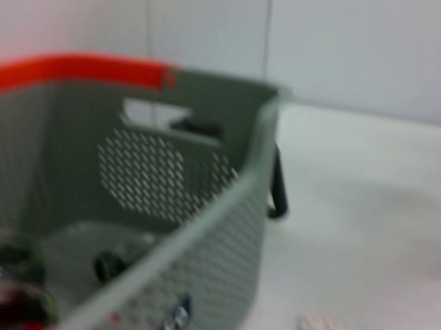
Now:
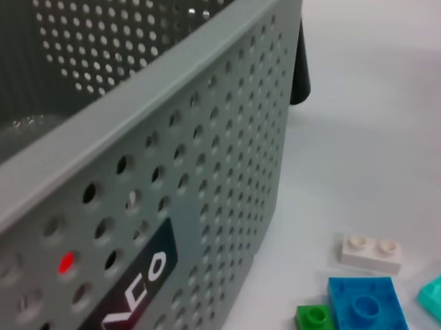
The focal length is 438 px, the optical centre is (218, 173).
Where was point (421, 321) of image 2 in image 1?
out of view
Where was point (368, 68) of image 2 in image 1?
[332, 193]
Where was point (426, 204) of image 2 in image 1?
[362, 295]
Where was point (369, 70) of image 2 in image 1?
[333, 195]
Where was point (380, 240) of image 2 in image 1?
[326, 318]
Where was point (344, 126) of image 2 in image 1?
[311, 238]
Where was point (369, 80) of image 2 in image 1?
[332, 202]
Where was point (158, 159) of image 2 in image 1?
[187, 267]
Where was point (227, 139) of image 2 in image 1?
[219, 255]
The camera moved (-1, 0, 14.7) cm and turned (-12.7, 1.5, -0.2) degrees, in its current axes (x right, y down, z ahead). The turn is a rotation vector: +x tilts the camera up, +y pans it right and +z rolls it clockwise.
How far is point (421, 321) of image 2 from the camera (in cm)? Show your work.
Same point in image 1: out of view, so can't triangulate
Depth by eye ≈ 22.0 cm
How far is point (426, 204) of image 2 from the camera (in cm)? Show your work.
Same point in image 1: (362, 295)
Lens distortion: small
Corrected for the turn = (362, 295) rotated by (12.7, -1.5, 0.2) degrees = (344, 195)
Shift in x = 344 − 426 = -82 px
Pixels from centre = 344 − 218 = 126 px
Depth = (focal length × move right − pixels from centre × move ahead) ÷ shift = (438 × (-1) − 126 × 14.7) ÷ (-82) = (-438 − 1852.2) ÷ (-82) = -2290.2 ÷ (-82) = 27.9 cm
